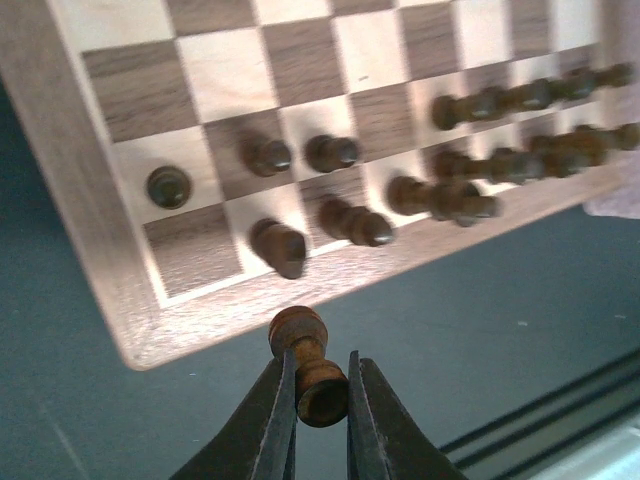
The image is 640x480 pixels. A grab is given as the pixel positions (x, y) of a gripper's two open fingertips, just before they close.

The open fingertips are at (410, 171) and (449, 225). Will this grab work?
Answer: Yes

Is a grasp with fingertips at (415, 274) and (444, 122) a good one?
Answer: Yes

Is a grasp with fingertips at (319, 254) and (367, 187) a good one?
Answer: Yes

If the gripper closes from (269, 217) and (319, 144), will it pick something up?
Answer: No

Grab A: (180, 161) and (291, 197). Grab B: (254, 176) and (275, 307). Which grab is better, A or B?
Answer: B

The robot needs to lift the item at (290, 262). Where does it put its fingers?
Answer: [[225, 241], [310, 243]]

